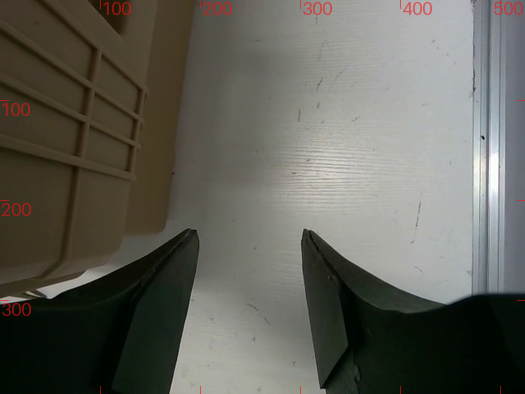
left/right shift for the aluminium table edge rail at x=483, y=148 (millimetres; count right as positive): +244
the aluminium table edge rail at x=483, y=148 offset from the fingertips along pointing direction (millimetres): 182
